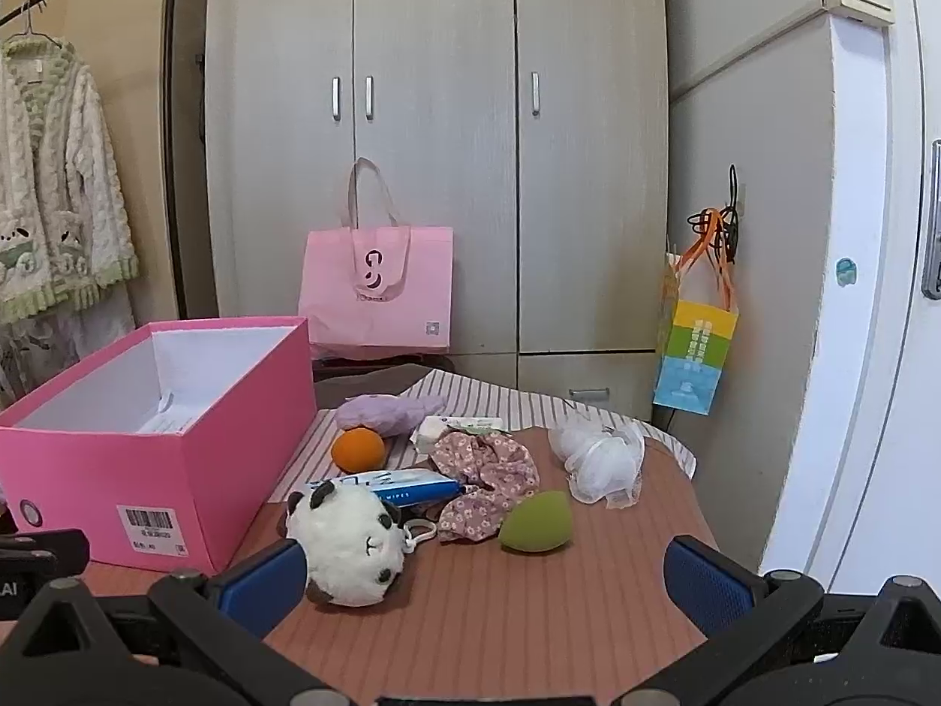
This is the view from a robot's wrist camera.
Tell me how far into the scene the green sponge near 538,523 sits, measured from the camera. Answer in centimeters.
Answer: Approximately 38.0 centimeters.
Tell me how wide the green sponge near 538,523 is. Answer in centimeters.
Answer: Approximately 5.0 centimeters.
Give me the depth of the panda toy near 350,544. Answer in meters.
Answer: Approximately 0.308 meters.
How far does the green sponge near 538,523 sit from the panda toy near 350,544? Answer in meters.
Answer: Approximately 0.134 meters.
